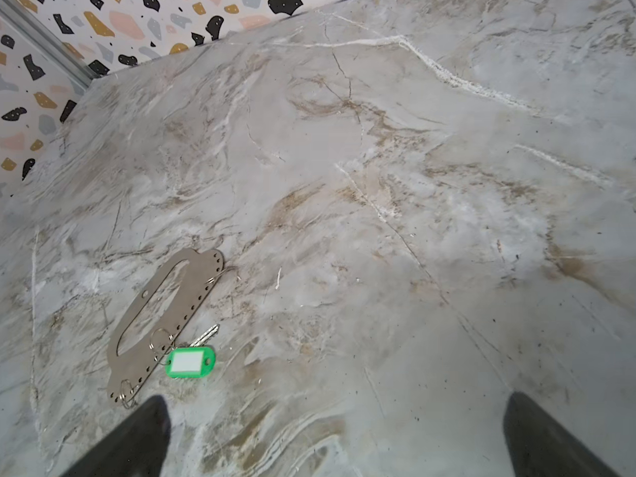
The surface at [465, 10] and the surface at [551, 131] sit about one hundred eighty-six millimetres from each other.
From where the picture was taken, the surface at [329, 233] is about two hundred ninety-eight millimetres away.
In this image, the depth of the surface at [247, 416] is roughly two hundred fifty-nine millimetres.
